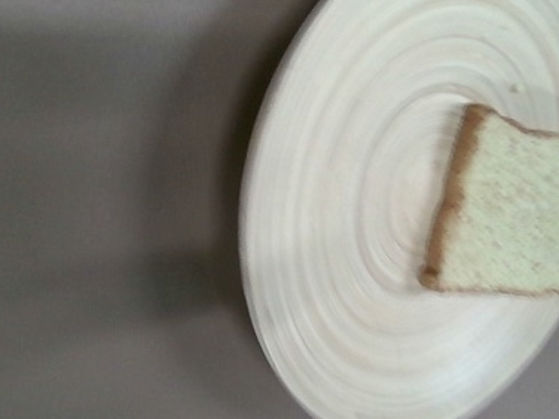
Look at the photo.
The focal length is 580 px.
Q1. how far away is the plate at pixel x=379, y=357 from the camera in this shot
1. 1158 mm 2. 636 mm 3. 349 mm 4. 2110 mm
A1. 3

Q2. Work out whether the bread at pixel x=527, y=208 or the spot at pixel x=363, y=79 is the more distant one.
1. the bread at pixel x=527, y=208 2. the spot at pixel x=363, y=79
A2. 1

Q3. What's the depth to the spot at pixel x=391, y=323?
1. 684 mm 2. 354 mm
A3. 2

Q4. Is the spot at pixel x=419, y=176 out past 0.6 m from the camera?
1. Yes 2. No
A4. 2

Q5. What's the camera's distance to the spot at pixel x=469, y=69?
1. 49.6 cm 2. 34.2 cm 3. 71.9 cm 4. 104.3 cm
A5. 2

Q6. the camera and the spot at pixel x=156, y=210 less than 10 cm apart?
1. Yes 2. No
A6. 2

